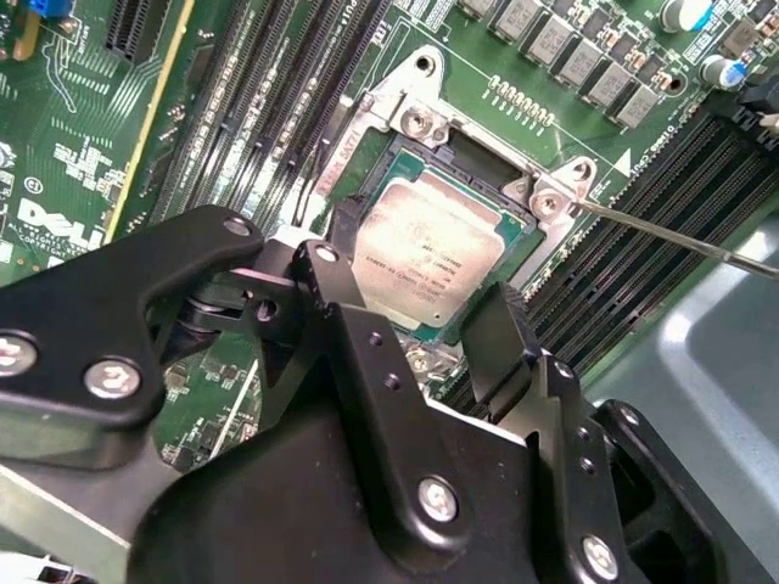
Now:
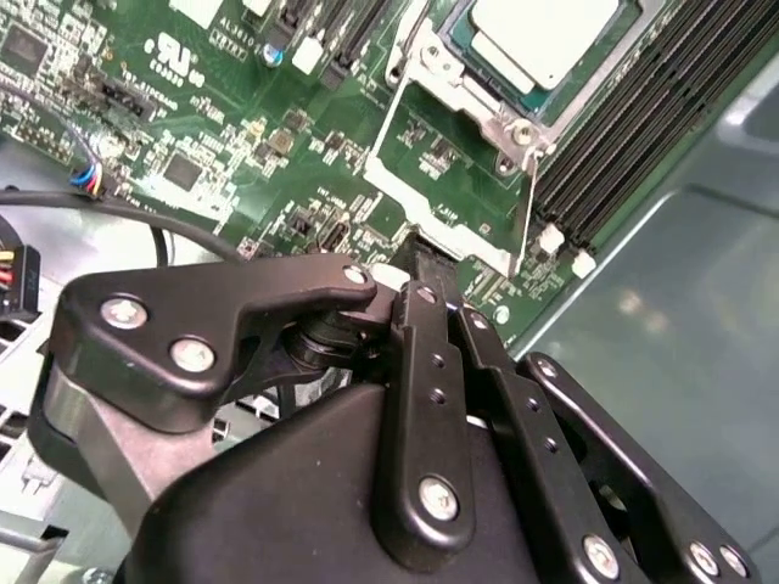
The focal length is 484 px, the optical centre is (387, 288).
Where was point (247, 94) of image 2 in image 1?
hidden
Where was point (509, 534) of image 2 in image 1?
on the gripper
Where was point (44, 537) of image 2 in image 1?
out of view
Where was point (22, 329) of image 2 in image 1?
out of view
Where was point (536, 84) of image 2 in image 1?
[422, 323]
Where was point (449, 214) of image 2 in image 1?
hidden
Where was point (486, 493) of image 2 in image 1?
on the gripper
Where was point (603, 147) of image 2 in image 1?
hidden
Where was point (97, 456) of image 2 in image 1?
on the gripper
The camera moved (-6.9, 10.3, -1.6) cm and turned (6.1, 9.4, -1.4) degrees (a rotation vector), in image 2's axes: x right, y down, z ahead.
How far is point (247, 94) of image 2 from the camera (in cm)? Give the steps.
Match in image 1: hidden, so can't triangulate
Estimated depth ≈ 16.9 cm
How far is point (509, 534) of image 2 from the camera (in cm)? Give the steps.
Match in image 1: it moves with the camera, so can't triangulate
Estimated depth ≈ 7.3 cm
